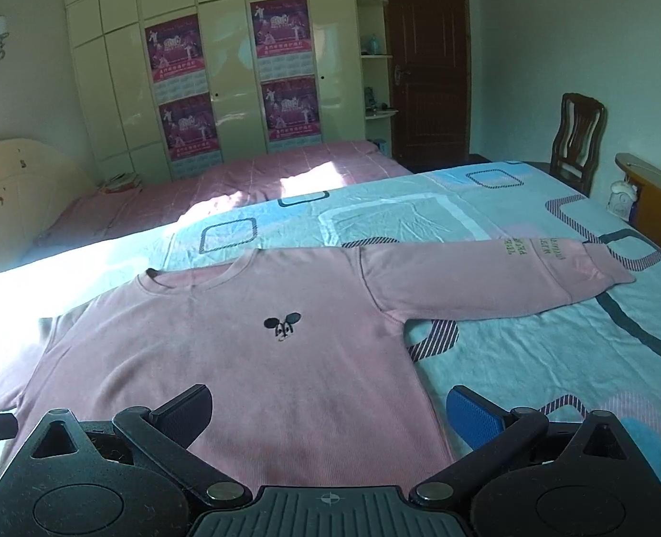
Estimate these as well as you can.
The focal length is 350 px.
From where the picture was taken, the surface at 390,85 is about 2.87 m away.
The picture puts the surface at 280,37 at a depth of 2.11 m.
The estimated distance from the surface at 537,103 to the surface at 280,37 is 1.98 m.
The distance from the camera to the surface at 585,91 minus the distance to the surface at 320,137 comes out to -0.85 m.
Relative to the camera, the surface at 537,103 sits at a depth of 2.26 m.
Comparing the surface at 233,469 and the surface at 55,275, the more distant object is the surface at 55,275.
